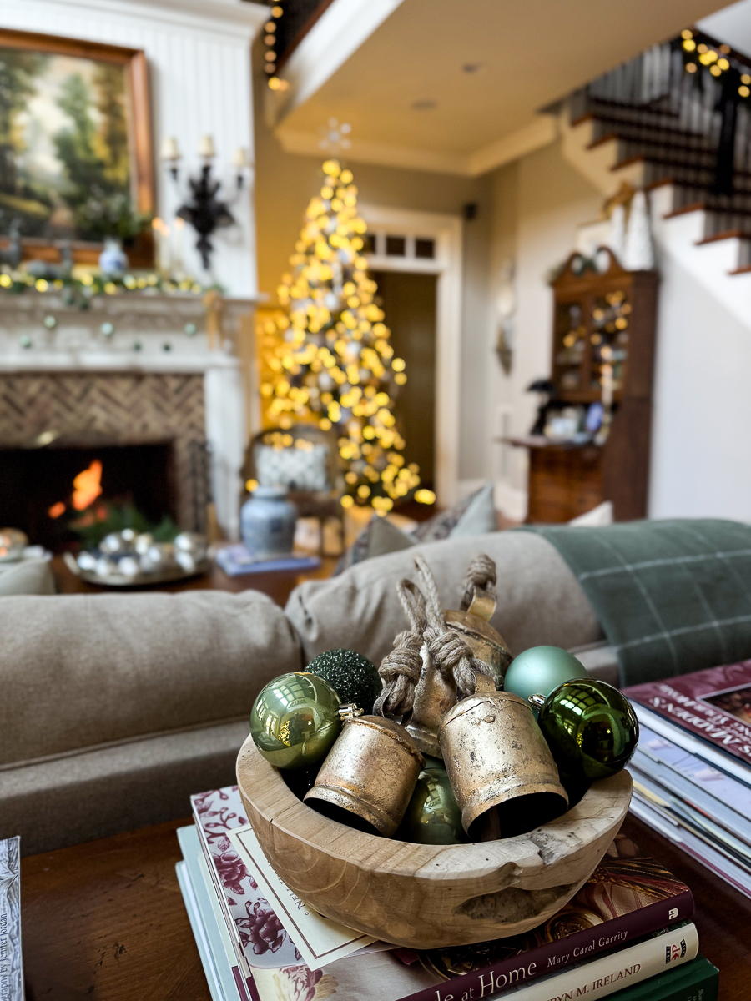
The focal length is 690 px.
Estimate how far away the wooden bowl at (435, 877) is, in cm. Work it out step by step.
Edges: (236, 779), (626, 813)
Actual size ≈ 22.0 cm
Apparent size = √((626 − 236)² + (813 − 779)²) = 391 px
Depth = focal length × actual size / apparent size = 690 × 22.0 / 391 = 38.8 cm
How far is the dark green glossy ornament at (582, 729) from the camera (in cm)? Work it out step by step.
Edges: (588, 678), (588, 778)
Actual size ≈ 6.5 cm
Apparent size = 778 − 678 = 100 px
Depth = focal length × actual size / apparent size = 690 × 6.5 / 100 = 44.9 cm
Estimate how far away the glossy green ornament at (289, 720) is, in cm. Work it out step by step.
Edges: (296, 671), (296, 768)
Actual size ≈ 6.5 cm
Apparent size = 768 − 671 = 97 px
Depth = focal length × actual size / apparent size = 690 × 6.5 / 97 = 46.2 cm
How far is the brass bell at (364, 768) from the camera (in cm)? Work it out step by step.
Edges: (392, 720), (341, 822)
Actual size ≈ 7.1 cm
Apparent size = √((392 − 341)² + (822 − 720)²) = 114 px
Depth = focal length × actual size / apparent size = 690 × 7.1 / 114 = 43.0 cm
